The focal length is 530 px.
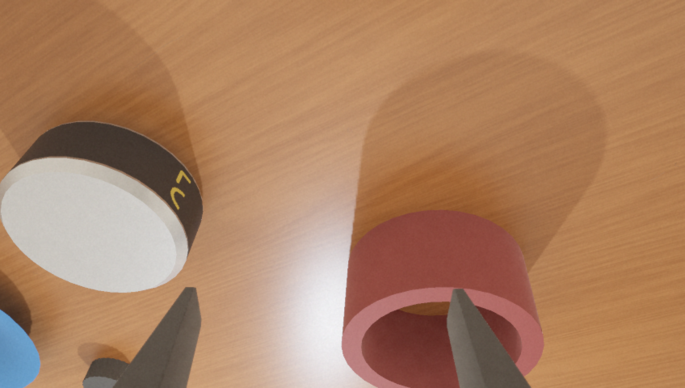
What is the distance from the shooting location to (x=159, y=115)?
235 millimetres

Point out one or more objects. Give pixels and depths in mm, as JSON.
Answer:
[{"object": "can", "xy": [102, 207], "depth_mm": 225}, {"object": "cap", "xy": [104, 373], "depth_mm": 365}]

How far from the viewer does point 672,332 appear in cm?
31.0

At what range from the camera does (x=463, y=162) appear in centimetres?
24.0

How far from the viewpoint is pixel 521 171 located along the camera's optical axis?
0.241m

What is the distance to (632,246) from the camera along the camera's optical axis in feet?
0.875

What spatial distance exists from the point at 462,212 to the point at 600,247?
0.075 m

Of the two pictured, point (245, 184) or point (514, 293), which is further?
point (245, 184)

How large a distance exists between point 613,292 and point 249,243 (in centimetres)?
20.1

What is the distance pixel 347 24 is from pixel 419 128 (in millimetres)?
55

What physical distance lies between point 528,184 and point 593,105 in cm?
4.6

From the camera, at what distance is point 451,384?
0.921ft

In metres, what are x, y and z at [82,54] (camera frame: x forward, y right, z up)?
(0.217, -0.106, 0.057)

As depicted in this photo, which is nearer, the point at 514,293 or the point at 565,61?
the point at 565,61

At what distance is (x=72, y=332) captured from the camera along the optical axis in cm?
35.6

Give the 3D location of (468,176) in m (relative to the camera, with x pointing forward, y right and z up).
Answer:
(0.245, 0.058, 0.008)

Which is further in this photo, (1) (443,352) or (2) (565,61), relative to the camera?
(1) (443,352)

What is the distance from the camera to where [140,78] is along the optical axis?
223 mm
